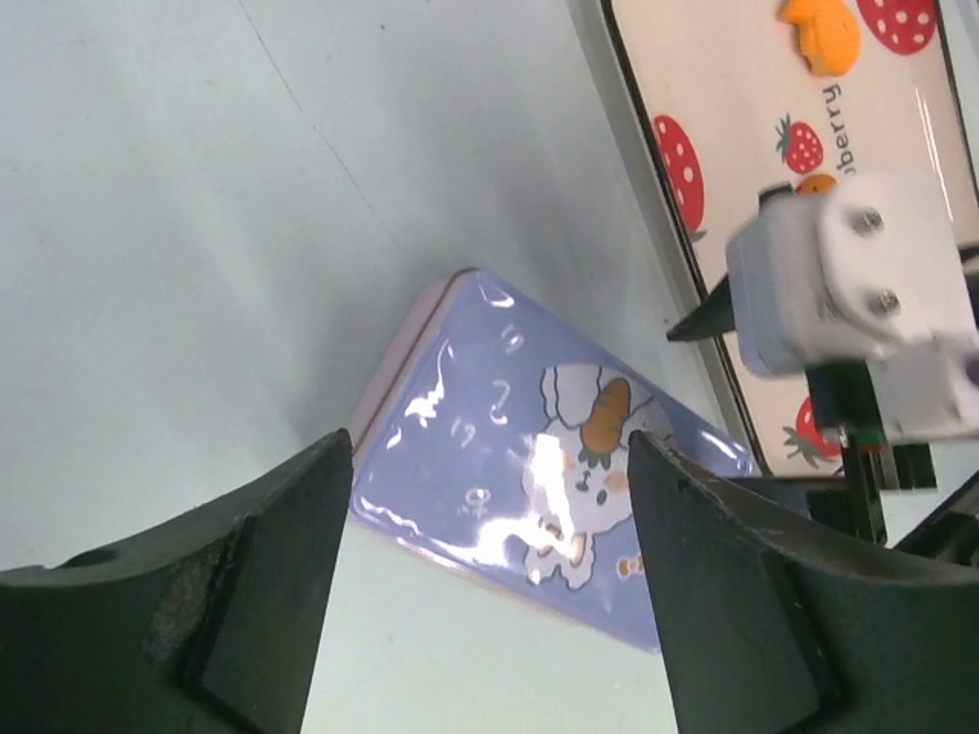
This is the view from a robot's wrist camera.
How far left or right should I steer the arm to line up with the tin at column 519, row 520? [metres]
Right by 0.013 meters.
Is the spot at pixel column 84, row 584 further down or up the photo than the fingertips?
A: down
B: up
A
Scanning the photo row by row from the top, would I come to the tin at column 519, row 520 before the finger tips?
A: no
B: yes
A
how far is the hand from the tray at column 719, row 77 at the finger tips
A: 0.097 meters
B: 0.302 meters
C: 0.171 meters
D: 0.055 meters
B
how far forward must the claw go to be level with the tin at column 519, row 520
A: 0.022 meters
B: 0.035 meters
B
